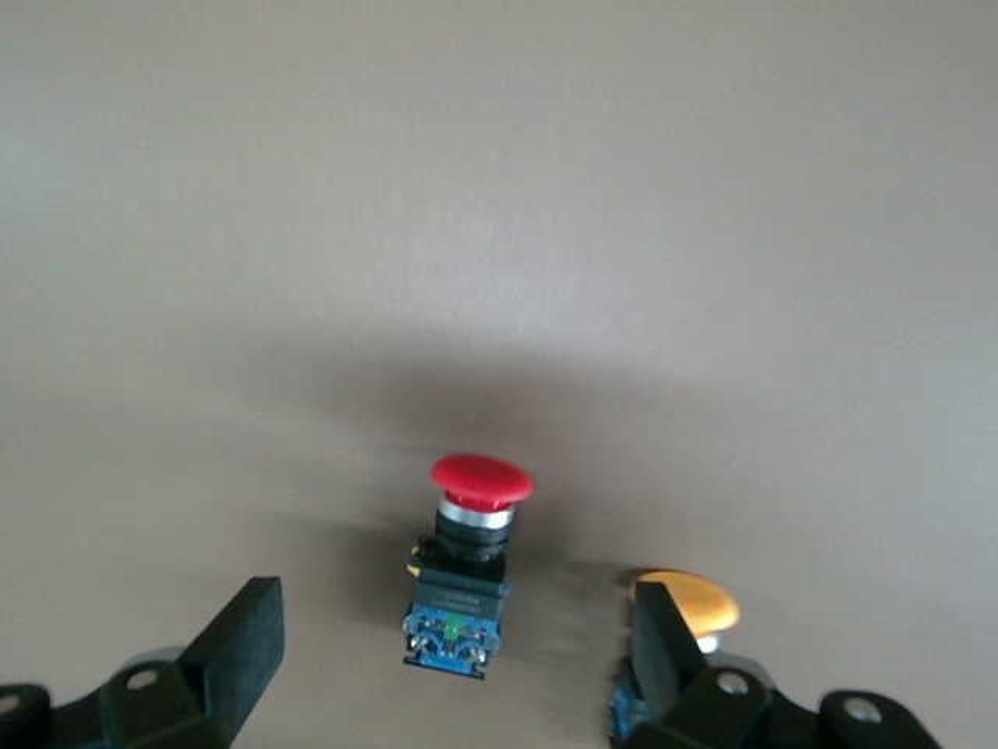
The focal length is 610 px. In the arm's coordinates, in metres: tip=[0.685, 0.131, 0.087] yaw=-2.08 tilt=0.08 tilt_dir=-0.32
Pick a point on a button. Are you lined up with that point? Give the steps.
Button: pixel (470, 581)
Going straight down, the gripper lands at: (474, 532)
Offset right in the image ≈ -0.002 m
Offset up in the image ≈ -0.019 m
Image right, in the arm's axes = (cos(yaw), sin(yaw)) = (cos(-2.08), sin(-2.08)) = (-0.487, -0.873)
Image up, in the arm's axes = (-sin(yaw), cos(yaw)) = (0.873, -0.487)
Move = offset right * image right + offset up * image up = -0.002 * (-0.487, -0.873) + (-0.019) * (0.873, -0.487) = (-0.016, 0.011) m
New position = tip + move = (0.685, 0.131) + (-0.016, 0.011) = (0.669, 0.142) m
Length of the move = sqrt((-0.016)^2 + 0.011^2) = 0.019 m
Lined up (within 0.02 m)? 0.019 < 0.02, so yes
